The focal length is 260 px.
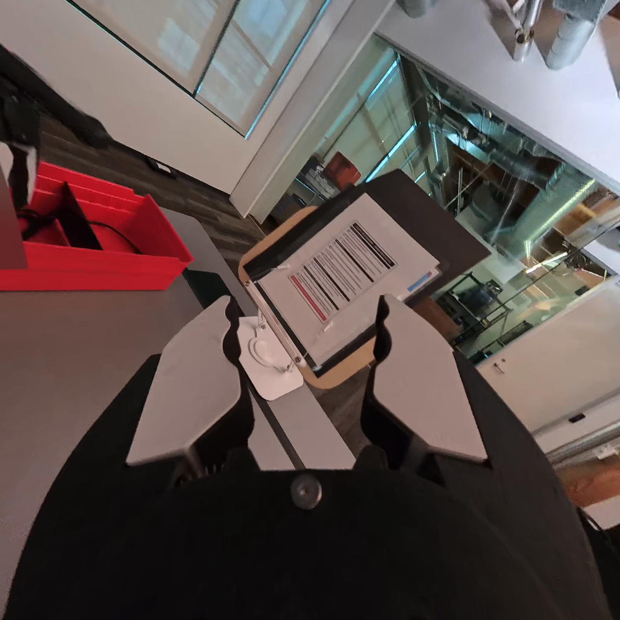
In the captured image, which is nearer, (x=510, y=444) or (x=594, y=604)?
(x=594, y=604)

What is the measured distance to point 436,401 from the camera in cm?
7.2

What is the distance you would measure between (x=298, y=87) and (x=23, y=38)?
231.5 cm

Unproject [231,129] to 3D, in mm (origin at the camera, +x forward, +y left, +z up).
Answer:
(2942, 889, 2047)

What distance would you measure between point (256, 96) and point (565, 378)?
4796mm

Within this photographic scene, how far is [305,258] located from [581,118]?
2815mm

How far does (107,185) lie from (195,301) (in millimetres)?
277

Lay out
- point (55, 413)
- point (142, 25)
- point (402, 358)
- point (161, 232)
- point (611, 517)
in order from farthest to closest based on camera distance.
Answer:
point (611, 517), point (142, 25), point (161, 232), point (55, 413), point (402, 358)

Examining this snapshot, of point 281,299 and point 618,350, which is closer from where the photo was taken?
point 281,299

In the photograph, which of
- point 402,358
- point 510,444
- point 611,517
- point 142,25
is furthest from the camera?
point 611,517

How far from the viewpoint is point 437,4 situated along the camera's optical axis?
7.874 ft

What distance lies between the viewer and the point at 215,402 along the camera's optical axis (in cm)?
7.2

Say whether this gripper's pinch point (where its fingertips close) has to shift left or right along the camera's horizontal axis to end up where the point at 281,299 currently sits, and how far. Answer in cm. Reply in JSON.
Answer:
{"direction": "left", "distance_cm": 5.6}

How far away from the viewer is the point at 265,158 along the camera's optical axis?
10.731 ft

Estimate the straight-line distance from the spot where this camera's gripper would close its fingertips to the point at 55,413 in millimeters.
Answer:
369

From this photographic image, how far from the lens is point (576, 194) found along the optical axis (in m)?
3.018

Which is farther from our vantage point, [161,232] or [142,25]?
[142,25]

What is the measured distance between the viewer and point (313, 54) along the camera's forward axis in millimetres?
2848

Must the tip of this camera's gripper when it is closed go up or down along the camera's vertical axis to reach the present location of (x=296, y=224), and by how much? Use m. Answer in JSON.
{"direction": "up", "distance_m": 0.176}

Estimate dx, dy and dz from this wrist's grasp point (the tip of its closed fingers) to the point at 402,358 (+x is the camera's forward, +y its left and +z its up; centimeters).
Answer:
(-5.8, -3.2, -2.3)

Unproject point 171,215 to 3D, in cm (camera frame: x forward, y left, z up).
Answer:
(79.7, 42.4, 28.9)

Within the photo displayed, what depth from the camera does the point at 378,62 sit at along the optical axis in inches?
116.07

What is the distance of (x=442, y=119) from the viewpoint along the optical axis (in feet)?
12.135

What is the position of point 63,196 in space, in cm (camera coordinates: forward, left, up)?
(46.2, 43.8, 20.1)

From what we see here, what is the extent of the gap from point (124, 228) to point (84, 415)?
440 mm

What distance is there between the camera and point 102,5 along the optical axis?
1831 mm

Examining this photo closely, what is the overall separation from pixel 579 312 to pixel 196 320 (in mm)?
4230
